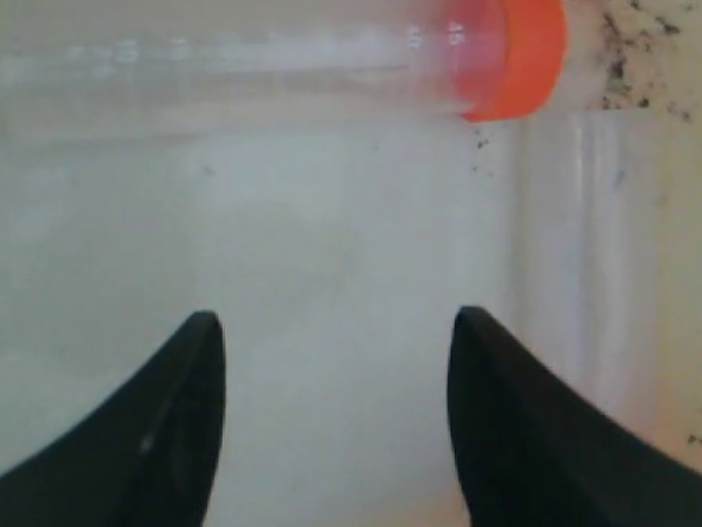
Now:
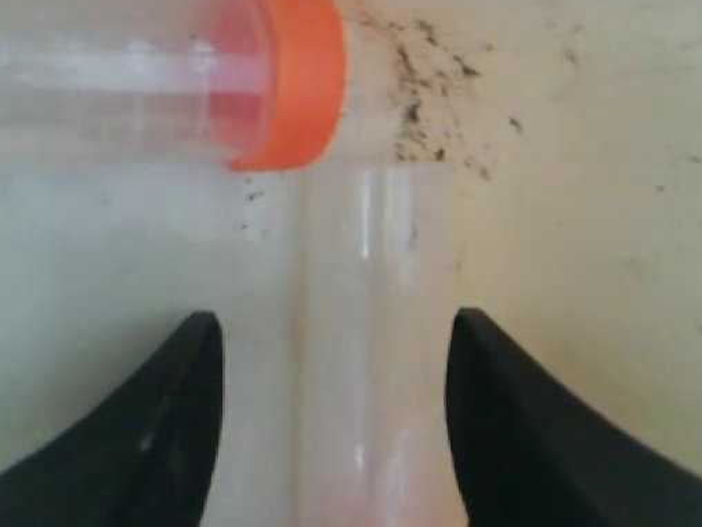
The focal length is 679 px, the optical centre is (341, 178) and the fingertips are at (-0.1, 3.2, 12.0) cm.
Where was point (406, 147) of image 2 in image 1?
[612, 99]
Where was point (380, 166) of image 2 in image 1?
[590, 119]
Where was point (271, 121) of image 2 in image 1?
[502, 80]
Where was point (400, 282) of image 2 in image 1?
[608, 219]
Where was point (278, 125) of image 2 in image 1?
[507, 83]
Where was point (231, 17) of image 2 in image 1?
[469, 3]
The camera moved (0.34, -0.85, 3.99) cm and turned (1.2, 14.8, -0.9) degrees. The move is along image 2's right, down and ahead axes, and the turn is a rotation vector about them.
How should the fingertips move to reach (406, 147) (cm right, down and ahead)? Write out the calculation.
In image 1: (612, 99)
Lens distortion: small
With the camera's turn undone = (612, 99) rotated by (-1.2, -14.8, 0.9) degrees = (425, 121)
Parallax in y = 121 − 147 = -26 px
Pixels from centre = 121 − 178 = -57 px
Depth = (focal length × move down − pixels from centre × move ahead) ÷ parallax = (679 × (-0.85) − (-57) × 3.99) ÷ (-26) = (-577.15 − (-227.43)) ÷ (-26) = -349.72 ÷ (-26) = 13.5 cm
Right of the camera = (x − centre x) × depth ÷ focal length = (406 − 341) × 13.5 ÷ 679 = 1.3 cm
Down from the camera = (y − centre y) × depth ÷ focal length = (147 − 178) × 13.5 ÷ 679 = -0.6 cm
From the fingertips = (right, down, depth) − fingertips = (1.3, -0.6, 13.5) − (-0.1, 3.2, 12.0) = (1.4, -3.8, 1.5) cm
Between the fingers? no
